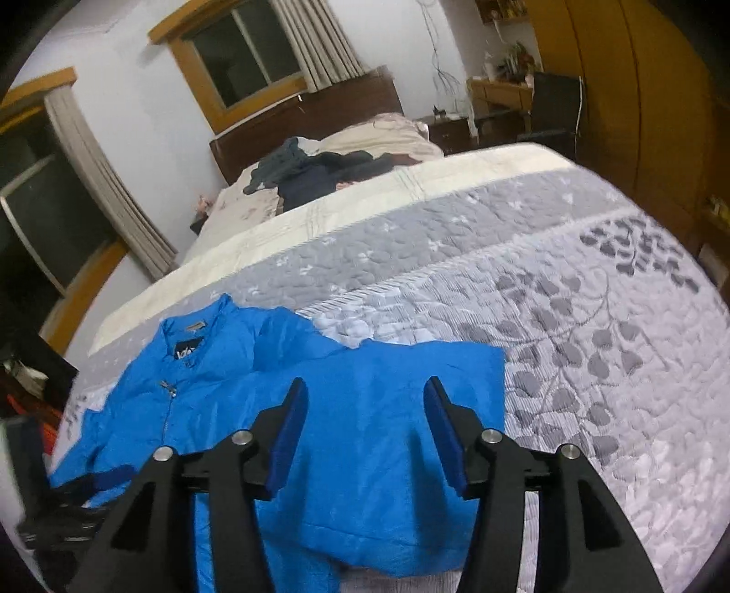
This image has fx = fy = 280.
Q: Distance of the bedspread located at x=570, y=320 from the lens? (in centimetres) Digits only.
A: 19.5
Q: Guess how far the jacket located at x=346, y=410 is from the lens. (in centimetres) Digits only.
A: 17.6
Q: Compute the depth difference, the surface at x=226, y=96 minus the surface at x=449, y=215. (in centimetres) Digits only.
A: 151.8
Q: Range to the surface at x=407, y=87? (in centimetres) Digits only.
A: 191.8
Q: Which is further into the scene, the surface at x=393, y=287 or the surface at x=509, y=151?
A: surface at x=509, y=151
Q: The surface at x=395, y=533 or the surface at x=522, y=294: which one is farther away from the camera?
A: surface at x=522, y=294
